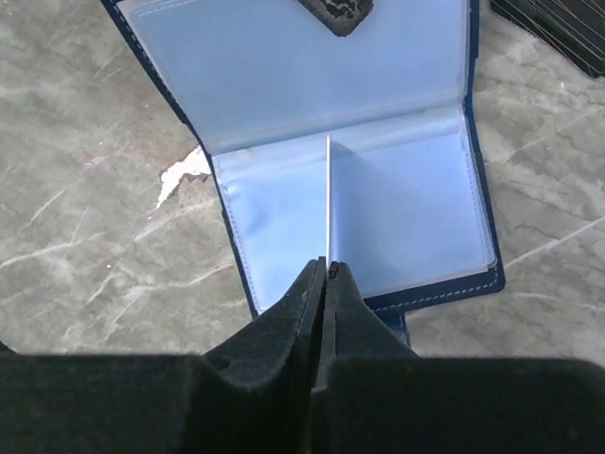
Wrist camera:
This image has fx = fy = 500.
**Where along the depth axis is the spot at column 200, row 279, counting from the camera? Report lengths in cm.**
22.0 centimetres

**Guess how far the spot at column 570, row 254 is from the lens. Report lengths in cm.**
19.1 centimetres

**Find the distance between the spot at column 319, row 7 and the camera. Report lengths in cm.**
13.2 centimetres

**Tell me the distance between the spot at column 200, row 279 and the spot at column 384, row 303. Report lengths in cm.**
8.1 centimetres

**What's the depth of the spot at column 562, row 150 in this frame? Report lengths in cm.**
18.4 centimetres

